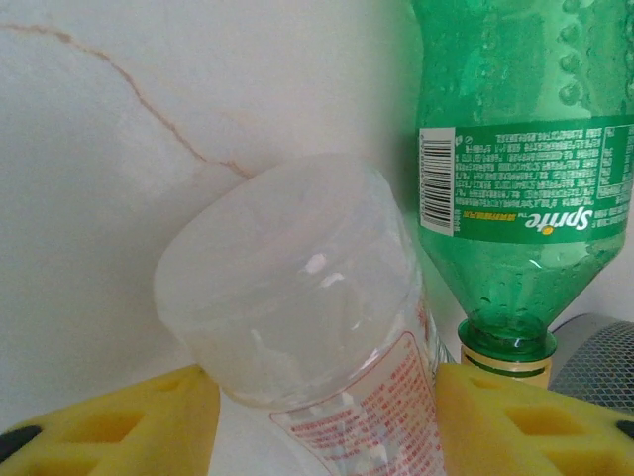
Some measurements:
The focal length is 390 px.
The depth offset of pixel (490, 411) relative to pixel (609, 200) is -33 mm.
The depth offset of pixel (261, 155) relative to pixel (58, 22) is 29 mm.
